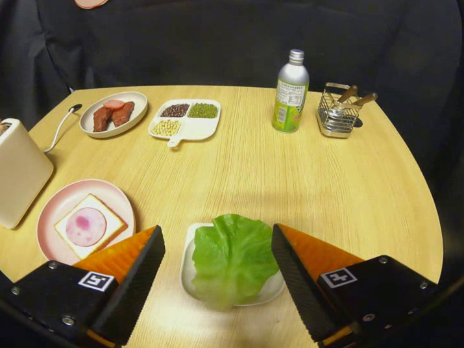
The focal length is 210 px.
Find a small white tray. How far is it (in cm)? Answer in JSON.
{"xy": [199, 128], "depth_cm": 46.5}
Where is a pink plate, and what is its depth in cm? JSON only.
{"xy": [100, 188], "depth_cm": 33.3}
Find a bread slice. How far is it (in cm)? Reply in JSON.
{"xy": [115, 226], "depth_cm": 27.3}
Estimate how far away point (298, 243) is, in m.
0.109
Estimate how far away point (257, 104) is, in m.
0.549
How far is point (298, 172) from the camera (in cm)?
36.5
